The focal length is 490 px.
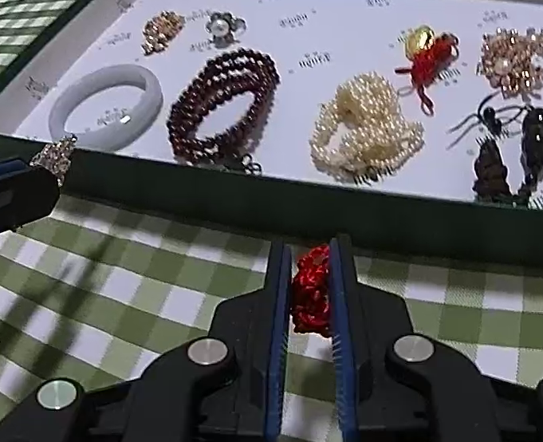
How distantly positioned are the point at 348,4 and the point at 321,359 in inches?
9.04

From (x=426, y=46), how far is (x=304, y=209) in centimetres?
12.9

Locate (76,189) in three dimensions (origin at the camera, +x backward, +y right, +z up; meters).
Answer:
(-0.225, -0.095, 0.013)

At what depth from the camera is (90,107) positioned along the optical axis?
0.27m

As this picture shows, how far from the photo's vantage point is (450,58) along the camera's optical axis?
0.784ft

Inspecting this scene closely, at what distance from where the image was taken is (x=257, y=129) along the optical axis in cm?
23.2

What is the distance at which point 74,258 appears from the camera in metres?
0.20

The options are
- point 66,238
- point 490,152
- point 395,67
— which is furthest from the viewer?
point 395,67

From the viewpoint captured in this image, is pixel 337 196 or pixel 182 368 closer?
pixel 182 368

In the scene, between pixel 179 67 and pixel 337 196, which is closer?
pixel 337 196

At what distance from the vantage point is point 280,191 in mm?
167

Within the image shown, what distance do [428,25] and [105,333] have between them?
0.24 metres

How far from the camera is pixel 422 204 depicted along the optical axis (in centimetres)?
14.9

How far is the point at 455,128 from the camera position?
0.21 meters

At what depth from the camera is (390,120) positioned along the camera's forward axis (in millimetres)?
206

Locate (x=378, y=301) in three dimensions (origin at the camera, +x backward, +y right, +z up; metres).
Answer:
(-0.095, 0.021, -0.016)

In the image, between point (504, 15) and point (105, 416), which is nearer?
point (105, 416)

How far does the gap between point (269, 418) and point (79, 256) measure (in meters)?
0.16

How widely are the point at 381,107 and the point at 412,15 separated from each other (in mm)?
104

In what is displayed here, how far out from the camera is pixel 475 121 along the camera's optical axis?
20.9 cm

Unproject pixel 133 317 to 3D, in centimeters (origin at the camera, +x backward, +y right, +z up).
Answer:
(-18.3, -5.3, -3.9)

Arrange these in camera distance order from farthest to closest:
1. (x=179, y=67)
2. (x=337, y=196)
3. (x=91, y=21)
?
(x=91, y=21) → (x=179, y=67) → (x=337, y=196)

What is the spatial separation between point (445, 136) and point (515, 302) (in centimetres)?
8.5
